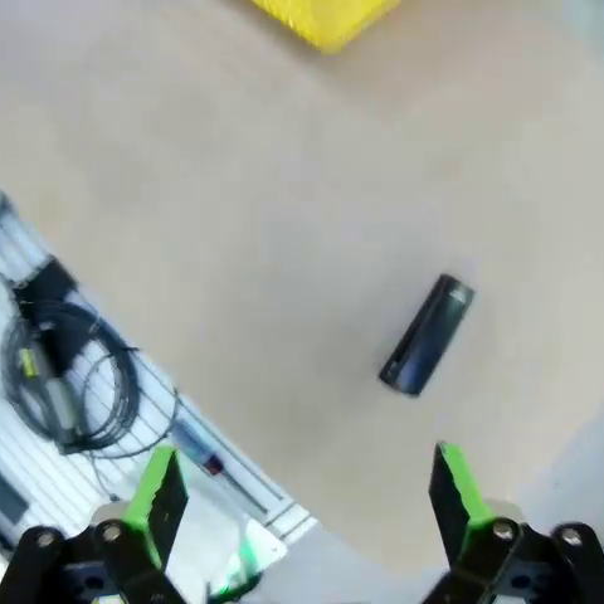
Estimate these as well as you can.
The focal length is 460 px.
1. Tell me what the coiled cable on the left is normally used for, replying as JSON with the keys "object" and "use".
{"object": "coiled cable", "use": "carrying electrical power or signals between devices"}
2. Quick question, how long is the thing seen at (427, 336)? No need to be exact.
114 millimetres
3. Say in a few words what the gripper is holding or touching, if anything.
Nothing; the gripper is empty
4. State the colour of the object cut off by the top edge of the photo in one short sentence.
The object at the top edge is yellow.
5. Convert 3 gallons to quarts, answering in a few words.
12 quarts
